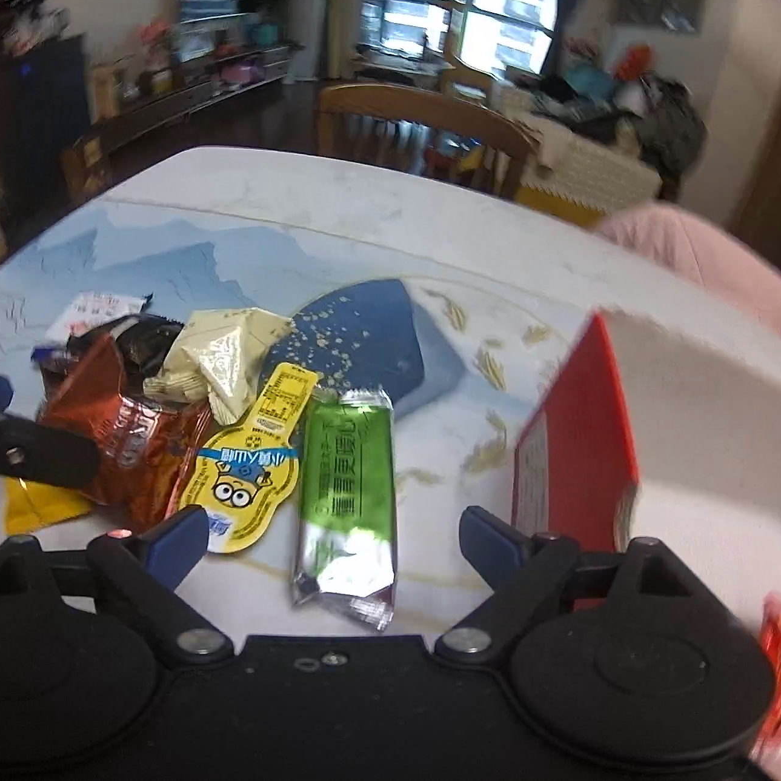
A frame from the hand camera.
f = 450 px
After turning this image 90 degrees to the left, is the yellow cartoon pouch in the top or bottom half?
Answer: Bottom.
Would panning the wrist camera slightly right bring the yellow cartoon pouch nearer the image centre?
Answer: No.
